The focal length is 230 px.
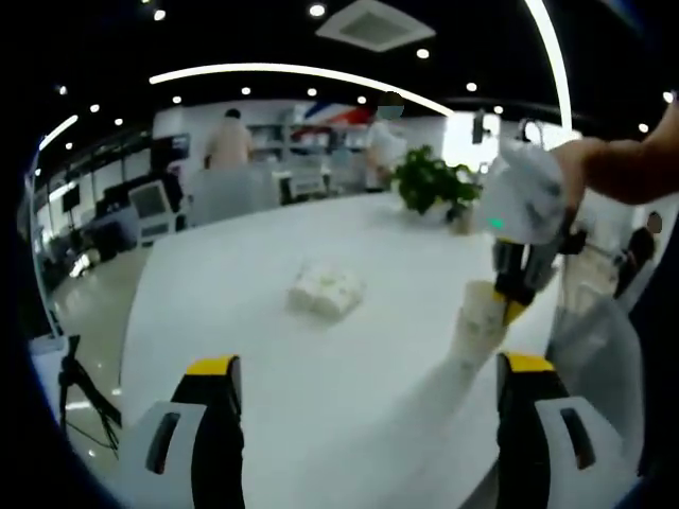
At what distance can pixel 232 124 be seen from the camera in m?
1.72

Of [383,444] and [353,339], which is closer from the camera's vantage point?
[383,444]

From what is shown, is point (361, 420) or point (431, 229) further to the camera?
point (431, 229)

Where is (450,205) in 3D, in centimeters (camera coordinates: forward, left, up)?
(85.9, -35.9, 22.7)

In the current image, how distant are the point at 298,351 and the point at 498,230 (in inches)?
12.17

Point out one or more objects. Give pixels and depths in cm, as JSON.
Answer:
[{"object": "potted green plant", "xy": [433, 182], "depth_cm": 74.4}, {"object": "white desk", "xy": [265, 350], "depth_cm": 31.1}]

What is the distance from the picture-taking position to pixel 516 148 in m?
0.12

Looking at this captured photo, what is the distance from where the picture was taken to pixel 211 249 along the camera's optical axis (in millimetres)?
627

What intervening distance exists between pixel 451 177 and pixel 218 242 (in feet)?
2.87

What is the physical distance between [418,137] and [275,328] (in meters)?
6.81

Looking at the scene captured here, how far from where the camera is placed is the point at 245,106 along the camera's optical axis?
3.60 meters

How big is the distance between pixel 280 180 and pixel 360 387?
2.85 m

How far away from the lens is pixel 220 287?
1.465ft

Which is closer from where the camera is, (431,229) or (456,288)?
(456,288)

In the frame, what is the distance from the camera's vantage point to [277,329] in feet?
1.17

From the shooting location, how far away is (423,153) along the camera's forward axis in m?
0.87

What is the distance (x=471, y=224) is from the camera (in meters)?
0.82

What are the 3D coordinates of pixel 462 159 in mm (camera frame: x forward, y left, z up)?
(5061, -2584, 2629)
